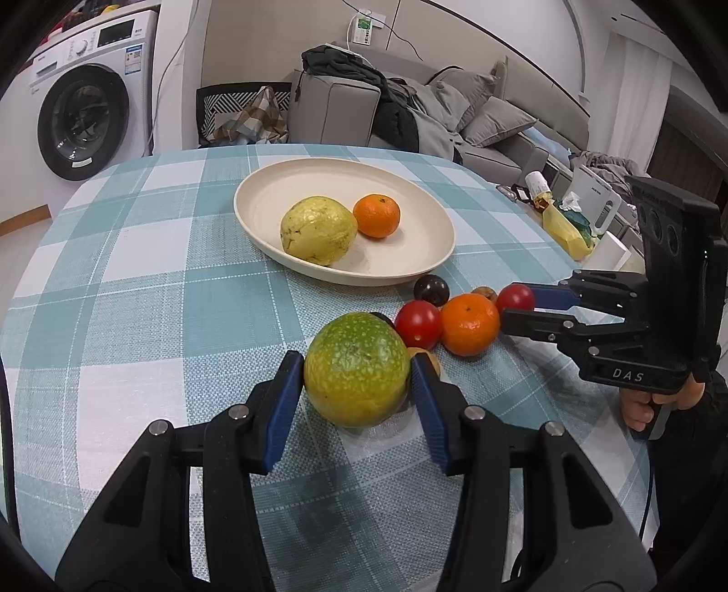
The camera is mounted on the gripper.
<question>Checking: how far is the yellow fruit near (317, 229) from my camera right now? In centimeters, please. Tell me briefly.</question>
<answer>It's about 17.3 cm away.</answer>
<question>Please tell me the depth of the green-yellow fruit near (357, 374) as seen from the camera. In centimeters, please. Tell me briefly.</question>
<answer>Maybe 10.1 cm.</answer>
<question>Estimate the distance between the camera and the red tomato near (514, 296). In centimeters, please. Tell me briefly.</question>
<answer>About 16.9 cm from the camera.</answer>
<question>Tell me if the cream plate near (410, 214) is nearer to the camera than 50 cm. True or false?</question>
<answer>true</answer>
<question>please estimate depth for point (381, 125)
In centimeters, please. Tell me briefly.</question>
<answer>The camera is 88.1 cm from point (381, 125).</answer>
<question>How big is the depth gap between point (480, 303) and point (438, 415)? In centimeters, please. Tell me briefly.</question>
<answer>The gap is 7.7 cm.</answer>
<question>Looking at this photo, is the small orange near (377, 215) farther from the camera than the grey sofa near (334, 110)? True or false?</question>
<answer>false</answer>
